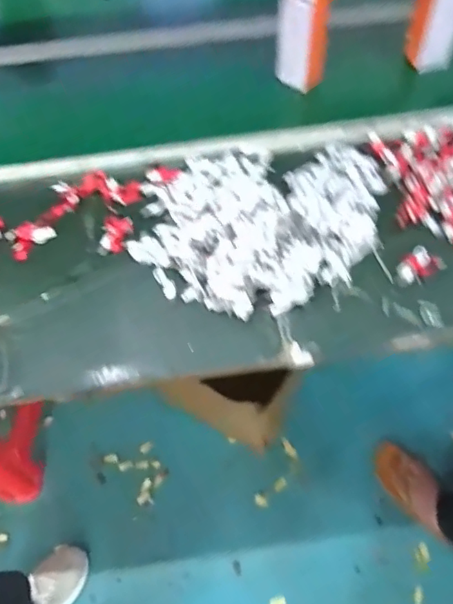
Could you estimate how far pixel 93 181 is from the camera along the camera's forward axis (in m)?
0.947

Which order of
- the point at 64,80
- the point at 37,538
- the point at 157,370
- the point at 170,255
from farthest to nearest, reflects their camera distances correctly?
the point at 37,538 → the point at 64,80 → the point at 170,255 → the point at 157,370

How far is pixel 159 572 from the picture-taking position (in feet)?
4.330

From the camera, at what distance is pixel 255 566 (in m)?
1.315

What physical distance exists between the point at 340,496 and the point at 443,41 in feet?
3.474

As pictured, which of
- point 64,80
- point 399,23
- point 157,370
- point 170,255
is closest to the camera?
point 157,370

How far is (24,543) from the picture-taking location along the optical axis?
1.386 m

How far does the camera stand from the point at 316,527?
1.374 m

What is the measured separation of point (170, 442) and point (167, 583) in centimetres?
33.3

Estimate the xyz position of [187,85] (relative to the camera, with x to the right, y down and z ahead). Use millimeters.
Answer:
(-92, -509, 1274)

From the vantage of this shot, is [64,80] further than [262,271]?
Yes

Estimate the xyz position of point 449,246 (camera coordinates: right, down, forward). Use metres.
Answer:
(0.345, -0.087, 0.838)

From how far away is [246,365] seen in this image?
747 millimetres

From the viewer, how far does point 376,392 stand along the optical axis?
1.418 m

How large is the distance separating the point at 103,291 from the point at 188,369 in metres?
0.188

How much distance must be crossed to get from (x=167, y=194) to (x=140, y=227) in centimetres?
7.1

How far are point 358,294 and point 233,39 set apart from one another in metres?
0.678

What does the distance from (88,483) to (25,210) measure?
0.804m

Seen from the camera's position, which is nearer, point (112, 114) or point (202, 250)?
point (202, 250)

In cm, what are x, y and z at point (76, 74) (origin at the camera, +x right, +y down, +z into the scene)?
(-34.1, -51.8, 123.7)

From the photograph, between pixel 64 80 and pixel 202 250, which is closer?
pixel 202 250

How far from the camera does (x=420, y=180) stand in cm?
88.7

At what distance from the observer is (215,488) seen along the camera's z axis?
1417 mm
